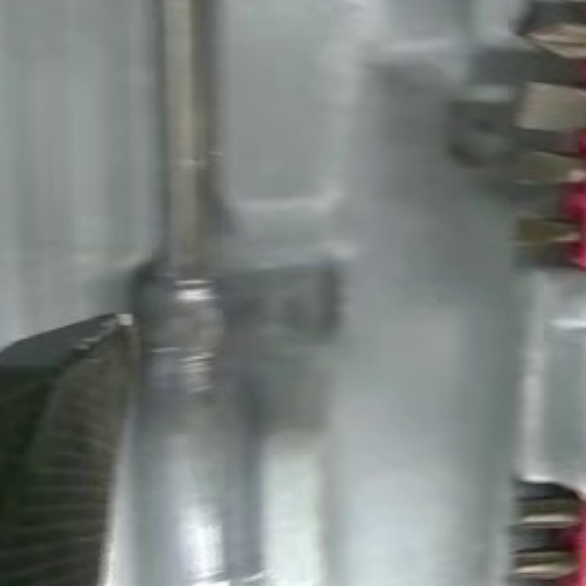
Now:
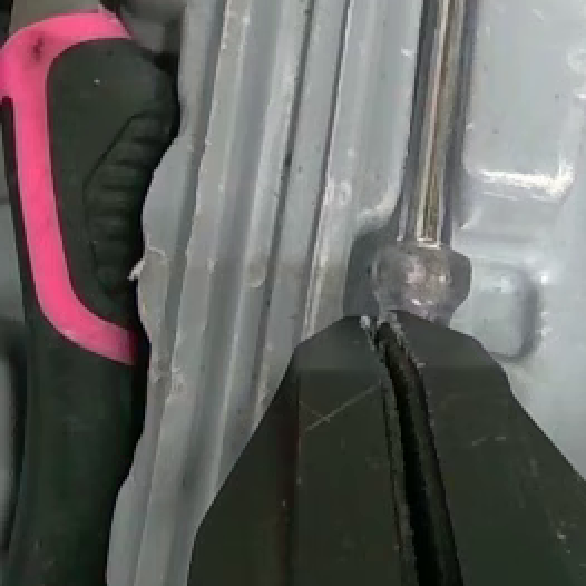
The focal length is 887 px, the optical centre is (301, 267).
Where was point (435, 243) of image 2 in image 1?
[207, 278]
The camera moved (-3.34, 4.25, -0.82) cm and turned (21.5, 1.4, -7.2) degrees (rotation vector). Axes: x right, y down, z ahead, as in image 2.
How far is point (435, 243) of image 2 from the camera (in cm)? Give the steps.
Same point in image 1: (207, 278)
Lens distortion: small
Corrected for the turn = (207, 278) rotated by (-21.5, -1.4, 7.2) degrees = (154, 614)
Disparity in y = 614 - 243 = 371 px
Pixels from centre = 614 - 267 = 347 px
Depth = (focal length * move down - pixels from centre * move ahead) / disparity = (887 * 4.25 - 347 * (-0.82)) / 371 = (3769.75 - (-284.54)) / 371 = 4054.29 / 371 = 10.9 cm
